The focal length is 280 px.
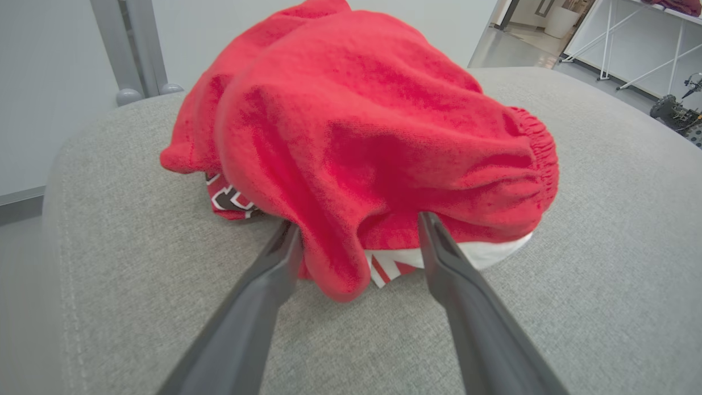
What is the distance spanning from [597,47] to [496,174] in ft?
12.163

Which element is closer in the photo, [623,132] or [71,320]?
[71,320]

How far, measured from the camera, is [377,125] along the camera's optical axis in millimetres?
104

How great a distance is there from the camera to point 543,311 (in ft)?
0.547

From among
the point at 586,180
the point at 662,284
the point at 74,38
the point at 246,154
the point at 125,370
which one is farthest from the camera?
the point at 74,38

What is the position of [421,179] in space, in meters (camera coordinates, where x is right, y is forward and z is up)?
(0.030, 0.118, 0.008)

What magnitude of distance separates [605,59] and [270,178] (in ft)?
12.289

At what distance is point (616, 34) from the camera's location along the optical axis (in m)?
2.458

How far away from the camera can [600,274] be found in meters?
0.196

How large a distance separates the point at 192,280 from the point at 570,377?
8.24 inches

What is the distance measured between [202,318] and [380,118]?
13.1 centimetres

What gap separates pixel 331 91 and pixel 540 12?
4.411 m

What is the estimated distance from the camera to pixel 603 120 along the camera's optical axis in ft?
1.409

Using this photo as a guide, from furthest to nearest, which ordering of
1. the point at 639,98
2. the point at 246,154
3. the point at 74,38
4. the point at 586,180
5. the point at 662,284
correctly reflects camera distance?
1. the point at 639,98
2. the point at 74,38
3. the point at 586,180
4. the point at 662,284
5. the point at 246,154

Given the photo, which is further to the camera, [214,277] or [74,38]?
[74,38]

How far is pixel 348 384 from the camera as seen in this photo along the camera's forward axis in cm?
12.7

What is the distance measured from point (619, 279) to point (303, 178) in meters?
0.242

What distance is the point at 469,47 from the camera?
938 mm

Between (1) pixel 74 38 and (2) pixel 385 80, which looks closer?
(2) pixel 385 80

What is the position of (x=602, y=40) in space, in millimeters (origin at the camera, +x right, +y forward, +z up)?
(2408, 2555, 1505)

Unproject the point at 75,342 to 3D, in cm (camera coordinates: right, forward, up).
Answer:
(-13.6, 13.1, -7.2)

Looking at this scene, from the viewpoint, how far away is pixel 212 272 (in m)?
0.156

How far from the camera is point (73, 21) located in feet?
1.234
